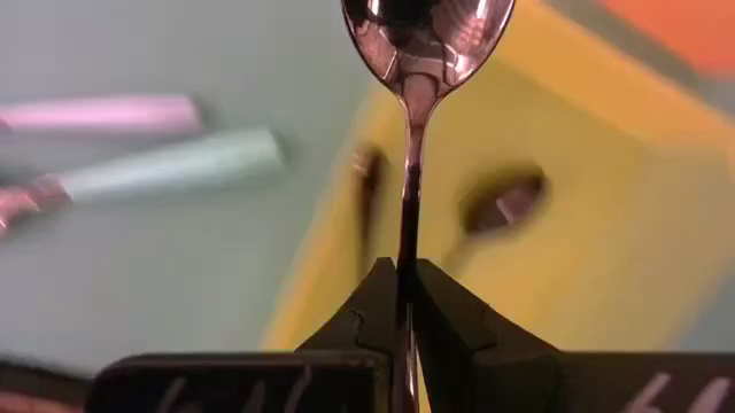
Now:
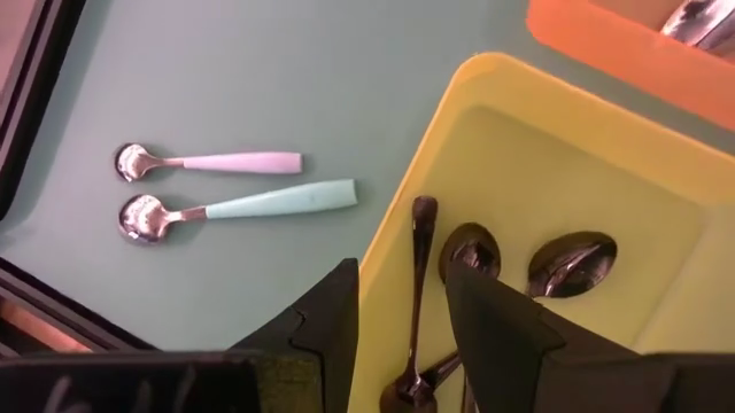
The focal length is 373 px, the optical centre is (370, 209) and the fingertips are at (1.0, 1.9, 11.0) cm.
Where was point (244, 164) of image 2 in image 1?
[108, 117]
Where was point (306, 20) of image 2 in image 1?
out of view
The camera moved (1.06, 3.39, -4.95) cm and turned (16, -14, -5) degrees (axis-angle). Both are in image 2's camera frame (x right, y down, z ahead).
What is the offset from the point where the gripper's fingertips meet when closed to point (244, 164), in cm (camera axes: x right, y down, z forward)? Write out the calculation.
In image 1: (108, 117)
Lens distortion: small
Without the rotation = (108, 117) rotated by (-16, 14, 5) degrees = (235, 212)
Shift in y = 212 - 164 = 48 px
Pixels from centre = 212 - 209 = 3 px
Depth = (focal length × move down - pixels from centre × move ahead) / shift = (373 × 3.39 - 3 × (-4.95)) / 48 = (1264.47 - (-14.85)) / 48 = 1279.32 / 48 = 26.7 cm
Right of the camera = (x - centre x) × depth / focal length = (244 - 370) × 26.7 / 373 = -9.0 cm
Down from the camera = (y - centre y) × depth / focal length = (164 - 209) × 26.7 / 373 = -3.2 cm
Offset = (right, down, depth) - fingertips = (-9.0, -3.2, 26.7) - (1.0, 1.9, 11.0) = (-10.0, -5.1, 15.7) cm
Would closing now pinch that exact spot? no
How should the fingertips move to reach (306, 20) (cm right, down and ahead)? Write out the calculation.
In image 1: out of view, so can't triangulate
Depth by eye ≈ 26.1 cm
Right of the camera ≈ -4.6 cm
Down from the camera ≈ -13.4 cm
Offset = (right, down, depth) - fingertips = (-4.6, -13.4, 26.1) - (1.0, 1.9, 11.0) = (-5.6, -15.3, 15.1) cm
Would closing now pinch that exact spot? no
